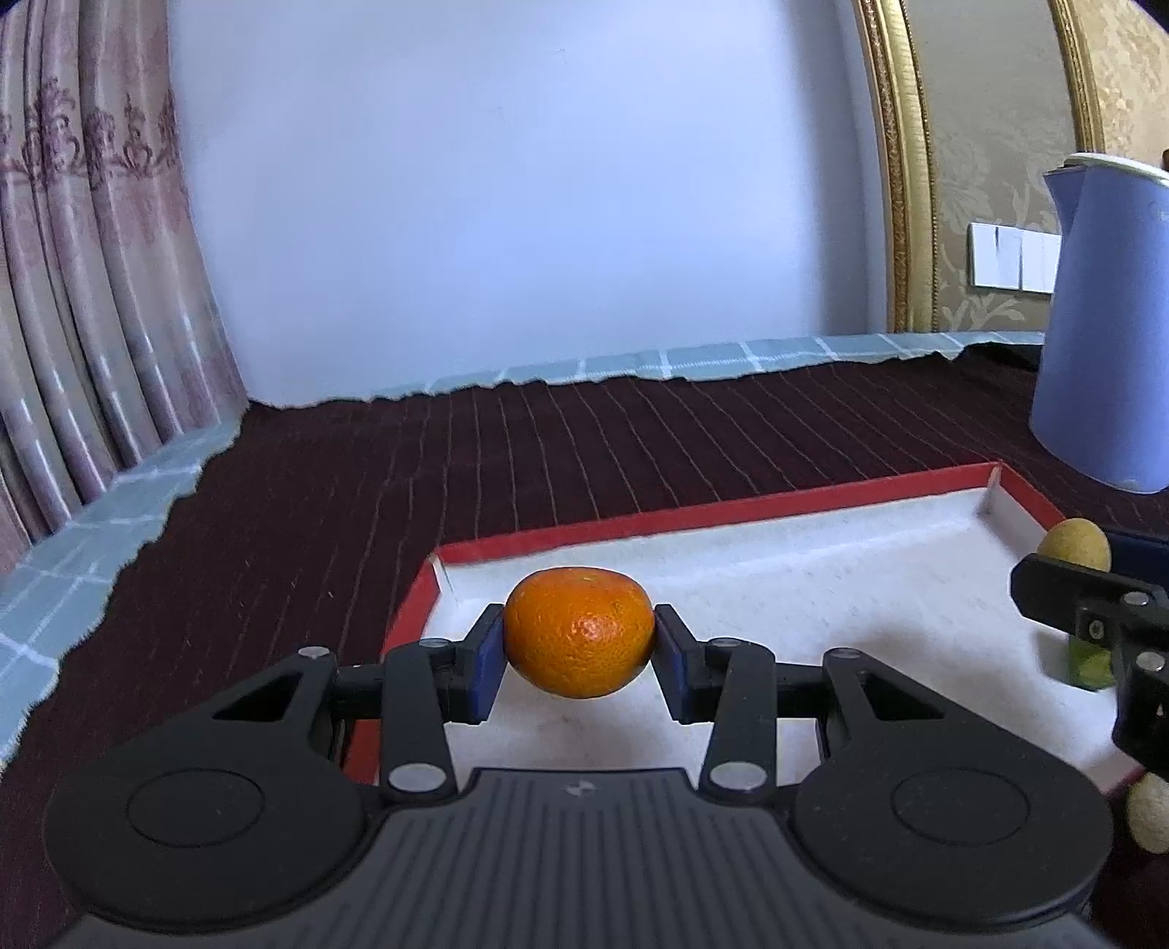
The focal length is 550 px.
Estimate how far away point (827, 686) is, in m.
0.09
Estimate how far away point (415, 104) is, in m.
0.69
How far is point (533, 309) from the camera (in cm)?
84.3
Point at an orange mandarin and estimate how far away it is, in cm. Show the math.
Pixel: (581, 631)
Edges: (505, 633), (654, 633)
Apparent size = 654 - 505 = 149 px
Actual size ≈ 3.7 cm
Depth = focal length * actual size / apparent size = 550 * 3.7 / 149 = 13.7 cm
